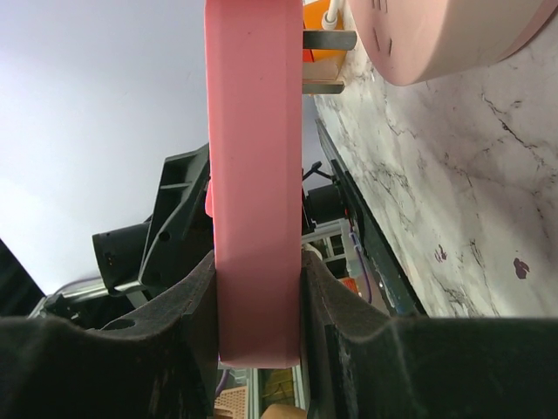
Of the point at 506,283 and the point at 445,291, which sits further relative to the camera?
the point at 445,291

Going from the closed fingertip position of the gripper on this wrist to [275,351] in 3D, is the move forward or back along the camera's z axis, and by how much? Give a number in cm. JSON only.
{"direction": "back", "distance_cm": 2.7}

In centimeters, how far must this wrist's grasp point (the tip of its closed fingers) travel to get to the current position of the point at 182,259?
13.5

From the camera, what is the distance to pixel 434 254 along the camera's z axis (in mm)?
219

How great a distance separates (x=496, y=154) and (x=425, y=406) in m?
0.115

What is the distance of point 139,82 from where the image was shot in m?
0.739

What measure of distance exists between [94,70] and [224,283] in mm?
785

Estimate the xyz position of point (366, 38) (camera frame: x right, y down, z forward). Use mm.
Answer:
(33, -68, 133)

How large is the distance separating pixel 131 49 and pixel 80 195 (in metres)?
0.401

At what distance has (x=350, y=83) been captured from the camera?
325mm

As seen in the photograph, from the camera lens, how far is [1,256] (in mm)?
2464

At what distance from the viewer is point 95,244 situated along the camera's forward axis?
1.053 ft

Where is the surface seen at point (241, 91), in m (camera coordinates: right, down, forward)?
(-0.012, -0.037, 0.104)

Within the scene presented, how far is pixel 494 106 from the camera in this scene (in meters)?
0.113

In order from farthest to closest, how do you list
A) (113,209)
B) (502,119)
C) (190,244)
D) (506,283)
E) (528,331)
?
(113,209) → (190,244) → (506,283) → (502,119) → (528,331)

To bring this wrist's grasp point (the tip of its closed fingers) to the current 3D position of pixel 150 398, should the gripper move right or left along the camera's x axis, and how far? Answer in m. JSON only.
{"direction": "left", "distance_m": 0.019}

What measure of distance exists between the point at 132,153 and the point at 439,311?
780 millimetres

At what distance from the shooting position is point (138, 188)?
87.3cm

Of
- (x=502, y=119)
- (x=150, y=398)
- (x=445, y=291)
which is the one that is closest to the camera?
(x=150, y=398)

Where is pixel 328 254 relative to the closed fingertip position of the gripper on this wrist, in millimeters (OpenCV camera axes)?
(399, 339, 2743)

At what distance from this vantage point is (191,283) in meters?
0.103

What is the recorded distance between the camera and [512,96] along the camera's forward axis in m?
0.103

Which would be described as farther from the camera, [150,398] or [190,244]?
[190,244]

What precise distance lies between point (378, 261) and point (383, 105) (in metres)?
0.267

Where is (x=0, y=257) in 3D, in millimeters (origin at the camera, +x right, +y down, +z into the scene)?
(-2047, 334, 2455)

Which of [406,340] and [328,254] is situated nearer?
[406,340]

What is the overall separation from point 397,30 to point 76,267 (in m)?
1.128
